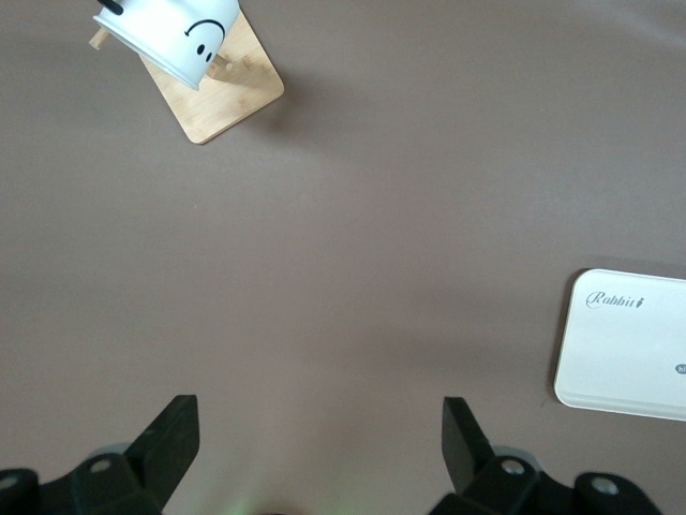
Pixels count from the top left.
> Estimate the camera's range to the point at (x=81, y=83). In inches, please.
I'd say 24.0 inches.
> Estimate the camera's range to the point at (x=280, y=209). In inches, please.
I'd say 24.7 inches.
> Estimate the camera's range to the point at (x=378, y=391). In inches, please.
I'd say 25.9 inches.
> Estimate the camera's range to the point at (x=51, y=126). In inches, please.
I'd say 24.3 inches.
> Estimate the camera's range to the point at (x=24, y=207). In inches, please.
I'd say 24.8 inches.
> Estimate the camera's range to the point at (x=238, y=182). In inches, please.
I'd say 24.5 inches.
